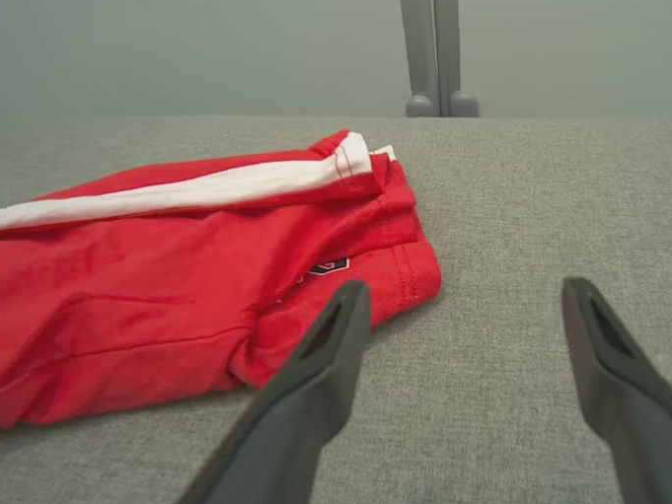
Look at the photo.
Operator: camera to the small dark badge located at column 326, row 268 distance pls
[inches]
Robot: 9.0 in
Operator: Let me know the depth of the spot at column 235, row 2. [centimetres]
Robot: 66.0 cm
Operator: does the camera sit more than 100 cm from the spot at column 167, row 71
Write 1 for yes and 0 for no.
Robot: 0
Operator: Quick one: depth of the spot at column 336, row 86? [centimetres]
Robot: 68.8 cm
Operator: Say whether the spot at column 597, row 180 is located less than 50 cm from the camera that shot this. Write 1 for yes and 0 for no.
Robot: 1
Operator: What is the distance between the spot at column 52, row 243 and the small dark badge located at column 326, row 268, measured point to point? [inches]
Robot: 5.0 in
